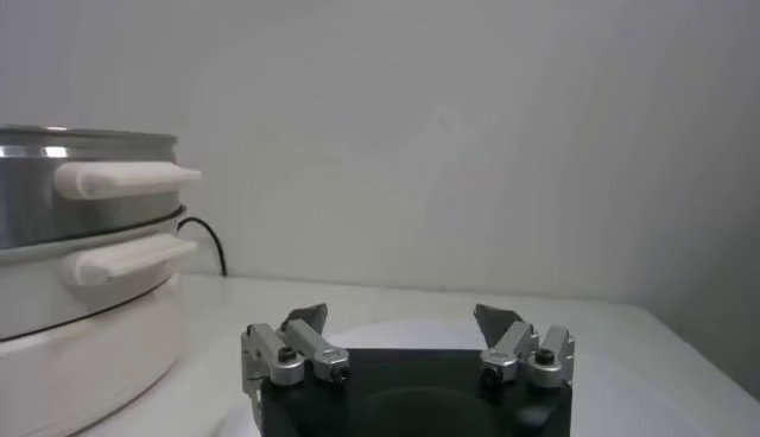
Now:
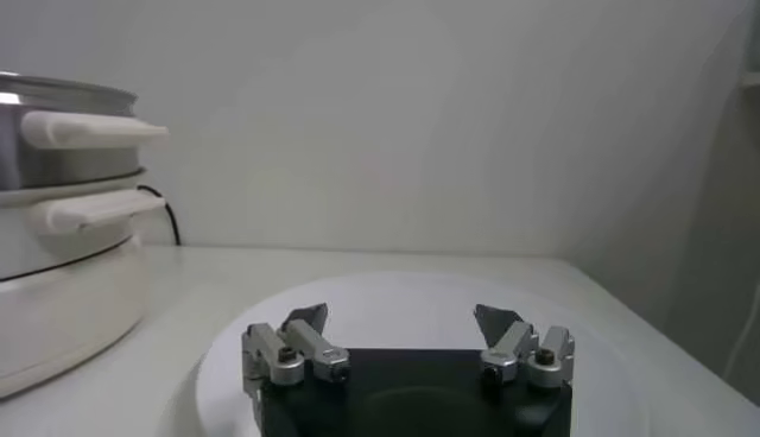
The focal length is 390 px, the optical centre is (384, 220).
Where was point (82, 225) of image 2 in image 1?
[109, 277]
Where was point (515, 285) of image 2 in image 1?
[580, 339]
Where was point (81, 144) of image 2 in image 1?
[110, 194]
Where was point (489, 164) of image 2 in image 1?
[549, 198]
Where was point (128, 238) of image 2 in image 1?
[164, 280]
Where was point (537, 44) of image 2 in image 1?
[606, 65]
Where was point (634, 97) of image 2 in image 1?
[728, 122]
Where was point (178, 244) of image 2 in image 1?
[224, 274]
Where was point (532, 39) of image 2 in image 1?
[600, 60]
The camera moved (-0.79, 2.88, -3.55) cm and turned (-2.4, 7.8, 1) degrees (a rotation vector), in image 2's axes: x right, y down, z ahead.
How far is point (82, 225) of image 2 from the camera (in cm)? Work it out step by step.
In image 1: (109, 277)
Lens distortion: small
Without the rotation = (109, 277) rotated by (2.4, -7.8, -1) degrees = (24, 272)
Parallax in x = 24 - 82 = -58 px
Pixels from centre = 24 - 384 = -360 px
Depth = (focal length × move right - pixels from centre × move ahead) / parallax = (390 × (-0.79) - (-360) × (-3.55)) / (-58) = (-308.1 - 1278) / (-58) = -1586.1 / (-58) = 27.3 cm
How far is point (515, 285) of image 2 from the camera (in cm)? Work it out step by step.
In image 1: (580, 339)
Lens distortion: small
Without the rotation = (580, 339) rotated by (2.4, -7.8, -1) degrees = (517, 313)
Parallax in y = 313 - 285 = 28 px
Pixels from centre = 313 - 220 = 93 px
Depth = (focal length × move down - pixels from centre × move ahead) / parallax = (390 × 2.88 - 93 × (-3.55)) / 28 = (1123.2 - (-330.15)) / 28 = 1453.35 / 28 = 51.9 cm
